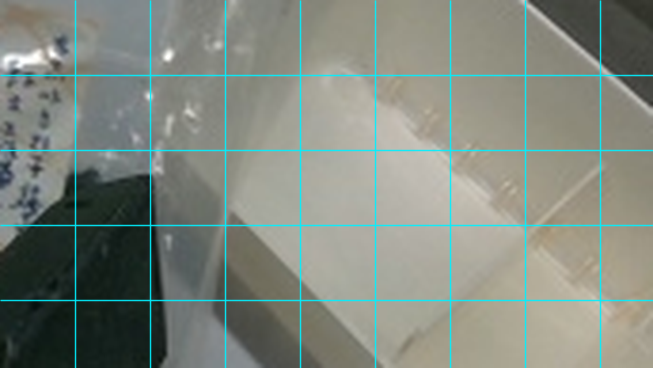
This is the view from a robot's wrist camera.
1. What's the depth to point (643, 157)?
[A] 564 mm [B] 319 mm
[B]
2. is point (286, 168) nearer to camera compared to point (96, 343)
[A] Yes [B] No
[B]
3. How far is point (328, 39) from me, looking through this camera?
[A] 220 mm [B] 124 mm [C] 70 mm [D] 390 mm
[D]
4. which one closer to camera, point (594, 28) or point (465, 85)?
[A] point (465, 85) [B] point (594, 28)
[A]
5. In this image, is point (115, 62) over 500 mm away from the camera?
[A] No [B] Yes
[A]
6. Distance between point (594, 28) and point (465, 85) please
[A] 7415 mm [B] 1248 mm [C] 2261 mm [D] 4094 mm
[B]
